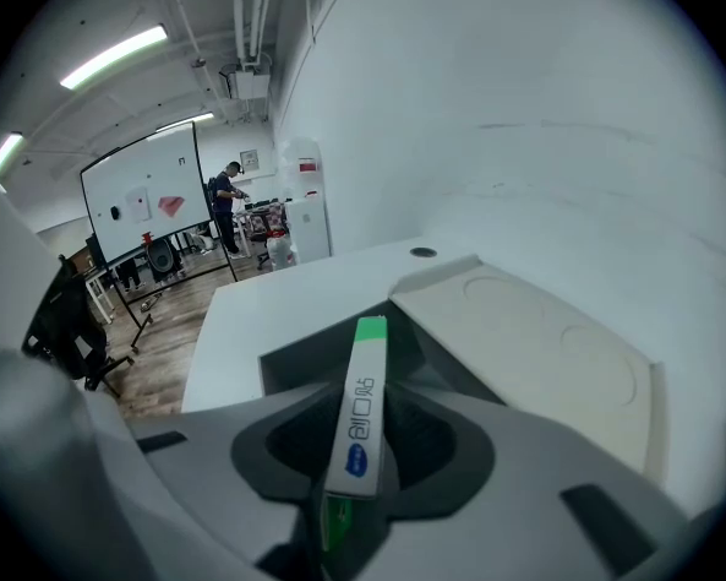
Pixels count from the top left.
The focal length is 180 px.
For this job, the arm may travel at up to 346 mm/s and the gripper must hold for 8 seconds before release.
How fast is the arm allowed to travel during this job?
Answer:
Up to 346 mm/s
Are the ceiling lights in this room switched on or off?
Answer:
Switched on
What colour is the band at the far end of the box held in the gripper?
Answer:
The band at the far end of the box is green.
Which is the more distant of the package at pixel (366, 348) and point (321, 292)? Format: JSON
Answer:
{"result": "point (321, 292)"}
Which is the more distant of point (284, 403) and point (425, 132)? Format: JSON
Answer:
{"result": "point (425, 132)"}
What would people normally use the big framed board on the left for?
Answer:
It is a whiteboard, normally used for writing or drawing with markers and putting up notes.
